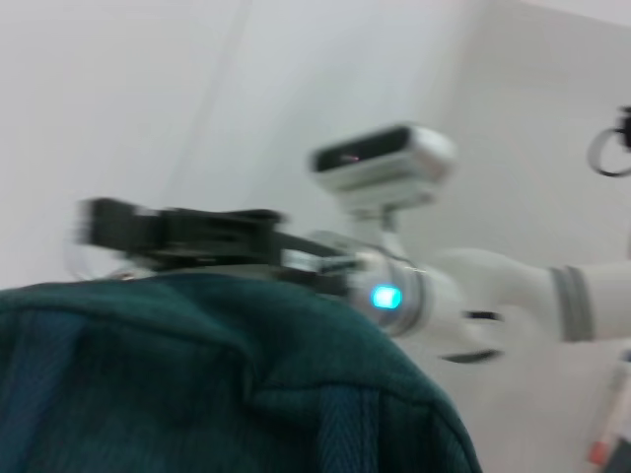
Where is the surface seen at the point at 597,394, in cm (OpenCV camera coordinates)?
(69.8, 37.7, 146.8)

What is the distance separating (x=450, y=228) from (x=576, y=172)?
1.305 ft

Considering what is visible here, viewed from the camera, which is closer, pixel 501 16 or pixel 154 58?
pixel 154 58

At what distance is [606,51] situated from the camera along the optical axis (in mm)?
1840

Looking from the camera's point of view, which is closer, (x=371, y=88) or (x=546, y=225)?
(x=371, y=88)

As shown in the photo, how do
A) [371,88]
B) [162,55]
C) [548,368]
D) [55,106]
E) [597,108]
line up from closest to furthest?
[55,106], [162,55], [371,88], [548,368], [597,108]

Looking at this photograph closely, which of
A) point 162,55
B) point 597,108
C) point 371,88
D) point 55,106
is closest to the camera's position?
point 55,106

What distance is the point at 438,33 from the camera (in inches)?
53.30

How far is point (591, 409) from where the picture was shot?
145.9 cm

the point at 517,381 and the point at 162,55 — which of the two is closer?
the point at 162,55

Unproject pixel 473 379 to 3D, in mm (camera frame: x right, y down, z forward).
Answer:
(411, 352, 1510)

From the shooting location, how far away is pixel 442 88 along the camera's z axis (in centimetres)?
154.1

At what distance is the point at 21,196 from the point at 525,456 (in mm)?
1334

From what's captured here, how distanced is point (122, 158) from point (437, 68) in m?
1.037

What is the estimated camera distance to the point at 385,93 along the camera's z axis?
1188mm

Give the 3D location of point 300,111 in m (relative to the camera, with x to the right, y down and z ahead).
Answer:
(-0.013, -0.190, 0.893)

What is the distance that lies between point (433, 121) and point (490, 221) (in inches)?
13.33

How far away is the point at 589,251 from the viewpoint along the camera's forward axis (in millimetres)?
1646

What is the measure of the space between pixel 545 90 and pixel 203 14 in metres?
1.456

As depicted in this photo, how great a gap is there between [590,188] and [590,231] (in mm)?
128

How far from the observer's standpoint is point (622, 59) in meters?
1.829

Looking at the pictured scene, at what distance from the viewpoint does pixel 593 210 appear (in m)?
1.684

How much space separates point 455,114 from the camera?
181.0 cm
